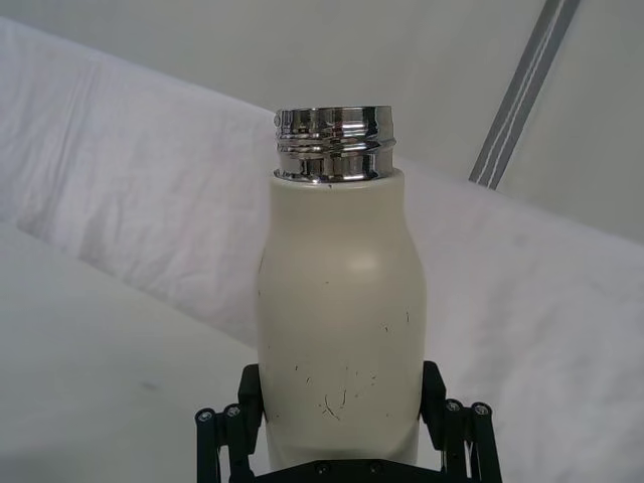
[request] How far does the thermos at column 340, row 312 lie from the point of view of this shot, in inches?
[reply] About 4.9in.
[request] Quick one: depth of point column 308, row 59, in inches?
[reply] That's 31.3in.
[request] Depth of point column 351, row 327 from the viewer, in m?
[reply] 0.127m.
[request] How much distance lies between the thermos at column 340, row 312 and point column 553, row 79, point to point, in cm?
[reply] I'd say 73.8cm.
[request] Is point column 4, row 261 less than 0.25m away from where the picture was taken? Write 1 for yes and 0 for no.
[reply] 0
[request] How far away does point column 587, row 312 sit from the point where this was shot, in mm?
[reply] 482mm, roughly.
